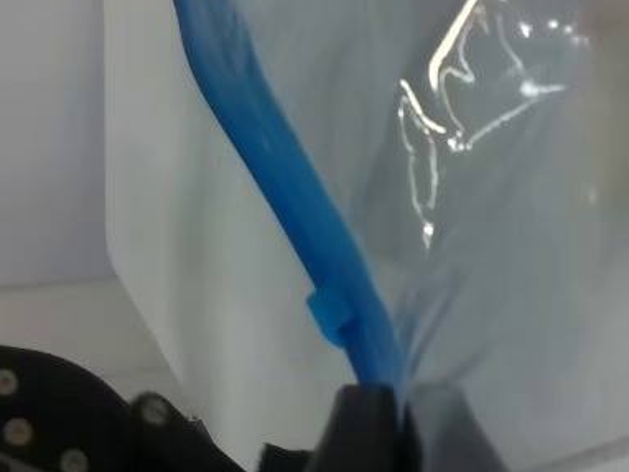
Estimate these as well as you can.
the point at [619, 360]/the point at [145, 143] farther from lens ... point at [145, 143]
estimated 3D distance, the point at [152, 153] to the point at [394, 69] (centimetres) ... 34.8
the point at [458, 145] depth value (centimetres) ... 33.7
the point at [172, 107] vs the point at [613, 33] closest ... point at [613, 33]
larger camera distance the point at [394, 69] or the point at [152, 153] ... point at [152, 153]
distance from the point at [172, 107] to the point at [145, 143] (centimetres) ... 6.9
